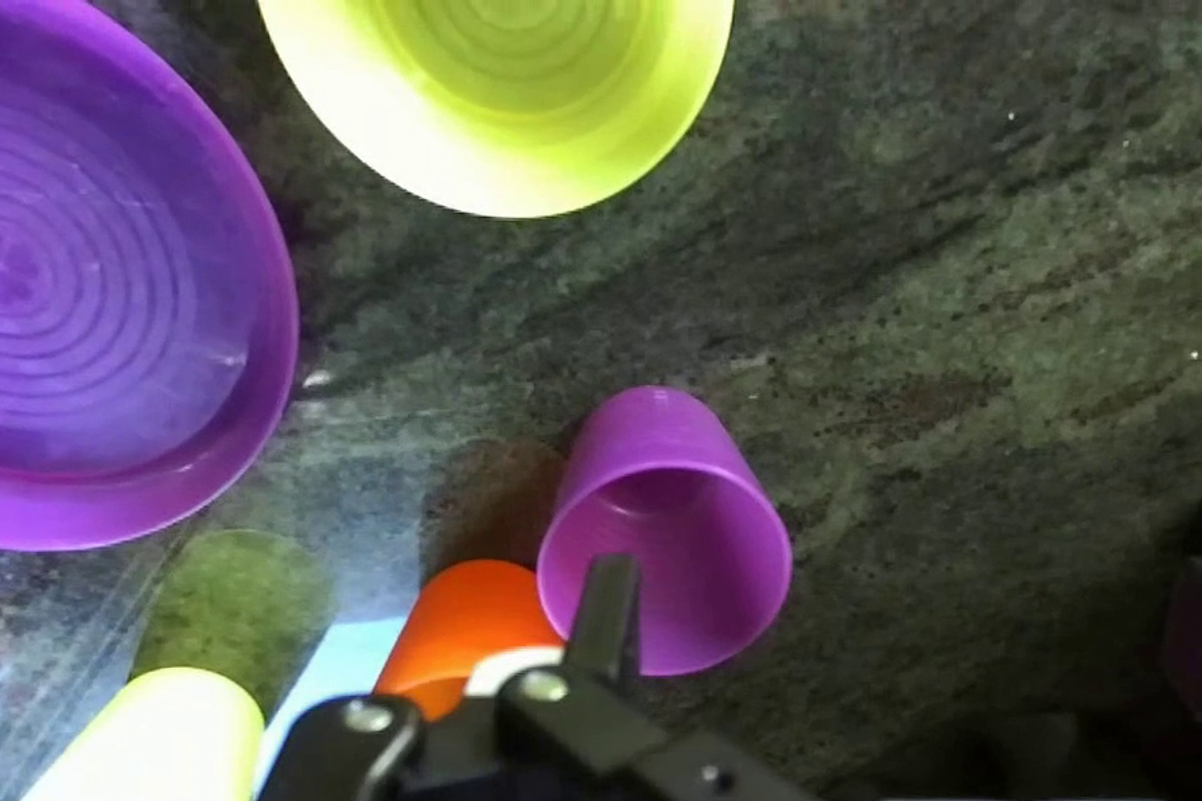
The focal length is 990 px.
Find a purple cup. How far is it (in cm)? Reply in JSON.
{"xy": [664, 502], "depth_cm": 37.8}
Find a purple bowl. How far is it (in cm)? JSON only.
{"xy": [72, 287], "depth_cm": 31.3}
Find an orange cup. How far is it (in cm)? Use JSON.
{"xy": [478, 617], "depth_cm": 33.9}
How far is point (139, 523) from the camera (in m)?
0.34
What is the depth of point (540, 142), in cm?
30.5
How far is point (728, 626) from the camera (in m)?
0.32
